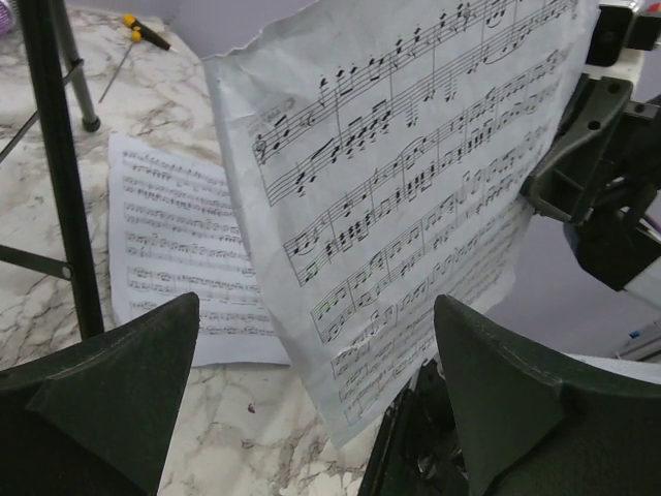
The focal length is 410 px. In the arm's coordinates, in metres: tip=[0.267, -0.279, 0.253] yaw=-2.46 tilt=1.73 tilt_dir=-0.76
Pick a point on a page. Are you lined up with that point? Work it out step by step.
Page: at (384, 126)
Spot straight below the gripper: (299, 318)
Offset right in the picture ≈ -0.015 m (as if seen from straight overhead; perspective puts the point's pixel right of the landing spot)
Offset up in the picture ≈ 0.033 m
Picture right, in the arm's axes = (cos(yaw), sin(yaw)) = (cos(-2.46), sin(-2.46)) = (-0.777, -0.630)
Picture up, in the arm's axes = (-sin(yaw), cos(yaw)) = (0.630, -0.777)
Move = offset right × picture right + offset up × picture up = -0.015 × (-0.777, -0.630) + 0.033 × (0.630, -0.777) = (0.032, -0.016) m
Goal = tip + move = (0.267, -0.279) + (0.032, -0.016) = (0.299, -0.295) m
Distance to move = √(0.032² + (-0.016)²) = 0.036 m
Lined up (within 0.02 m)? 0.036 ≥ 0.02, so no
